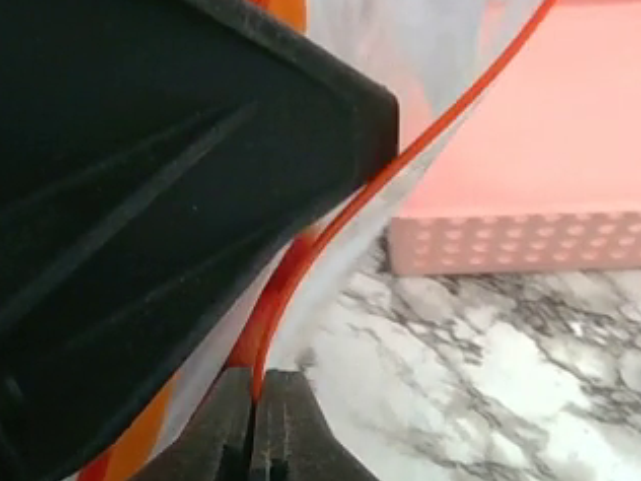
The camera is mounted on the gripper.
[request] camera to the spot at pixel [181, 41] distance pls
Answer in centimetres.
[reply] Approximately 8.9 centimetres.
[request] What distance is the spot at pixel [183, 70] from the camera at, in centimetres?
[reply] Roughly 9.1 centimetres from the viewpoint.
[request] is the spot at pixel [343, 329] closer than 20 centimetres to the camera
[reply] no
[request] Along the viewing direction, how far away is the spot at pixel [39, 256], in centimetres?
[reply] Roughly 8.1 centimetres.
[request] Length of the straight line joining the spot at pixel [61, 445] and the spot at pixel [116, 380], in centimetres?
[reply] Best guess: 1.0 centimetres.
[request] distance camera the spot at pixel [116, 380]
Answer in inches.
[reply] It's 3.7 inches away.
